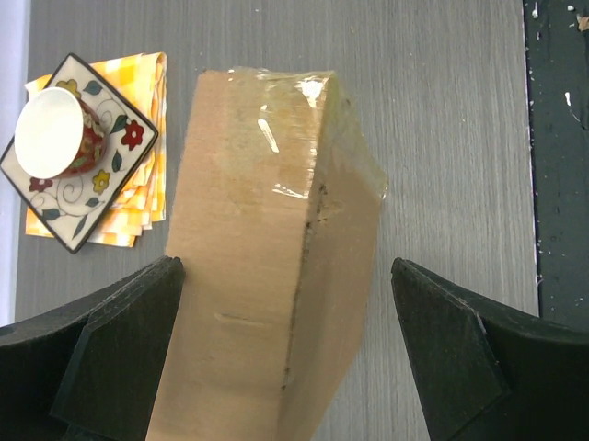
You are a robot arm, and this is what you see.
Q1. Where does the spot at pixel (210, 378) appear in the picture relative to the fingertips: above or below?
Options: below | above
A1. below

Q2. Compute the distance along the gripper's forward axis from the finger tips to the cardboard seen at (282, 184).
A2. 2.1cm

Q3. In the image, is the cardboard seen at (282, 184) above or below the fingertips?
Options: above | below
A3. above

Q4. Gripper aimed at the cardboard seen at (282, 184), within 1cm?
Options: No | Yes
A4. No

